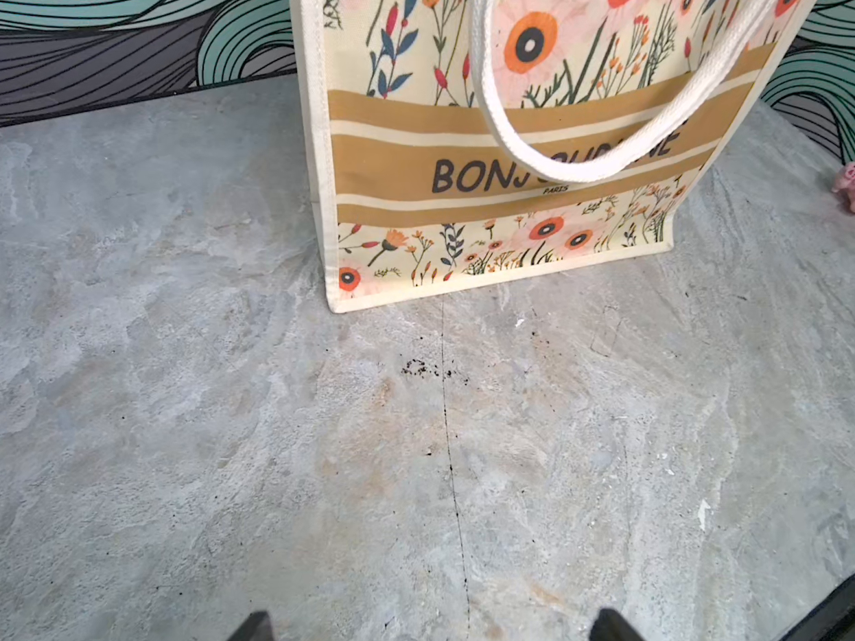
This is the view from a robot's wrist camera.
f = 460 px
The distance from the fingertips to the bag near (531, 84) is 11 inches.
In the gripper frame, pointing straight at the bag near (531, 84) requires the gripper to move up.
